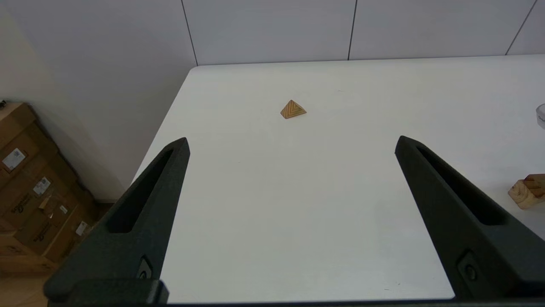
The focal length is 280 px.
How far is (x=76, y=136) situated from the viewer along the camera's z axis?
3.091 ft

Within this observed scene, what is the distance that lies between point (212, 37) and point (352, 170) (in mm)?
484

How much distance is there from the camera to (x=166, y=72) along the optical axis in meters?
0.741

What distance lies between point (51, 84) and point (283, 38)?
2.292 ft

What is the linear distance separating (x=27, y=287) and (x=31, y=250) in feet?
0.799

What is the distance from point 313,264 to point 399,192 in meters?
0.175

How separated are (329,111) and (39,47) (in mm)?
762

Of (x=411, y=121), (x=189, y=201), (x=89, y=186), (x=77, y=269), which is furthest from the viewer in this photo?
(x=89, y=186)

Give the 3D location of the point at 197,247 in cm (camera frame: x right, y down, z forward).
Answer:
(-9.9, 11.4, 34.4)

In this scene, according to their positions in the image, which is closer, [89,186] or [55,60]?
[55,60]

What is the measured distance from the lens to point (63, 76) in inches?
30.13

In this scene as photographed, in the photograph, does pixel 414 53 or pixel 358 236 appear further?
pixel 414 53

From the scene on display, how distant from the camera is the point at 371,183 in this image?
0.416 meters

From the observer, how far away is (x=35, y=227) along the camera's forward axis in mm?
924

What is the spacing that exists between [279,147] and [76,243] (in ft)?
3.585

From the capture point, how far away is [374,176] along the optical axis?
427 millimetres

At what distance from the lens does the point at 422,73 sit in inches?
26.16

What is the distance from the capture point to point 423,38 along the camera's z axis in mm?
689

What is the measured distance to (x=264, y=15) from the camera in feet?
2.103

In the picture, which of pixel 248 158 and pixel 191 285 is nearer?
pixel 191 285

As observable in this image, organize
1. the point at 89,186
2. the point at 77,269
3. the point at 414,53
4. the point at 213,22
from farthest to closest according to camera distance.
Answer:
1. the point at 89,186
2. the point at 414,53
3. the point at 213,22
4. the point at 77,269

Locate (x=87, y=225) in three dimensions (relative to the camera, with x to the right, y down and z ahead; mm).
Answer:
(-804, 288, 1154)

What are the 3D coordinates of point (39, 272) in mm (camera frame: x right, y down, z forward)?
(-901, 437, 1037)
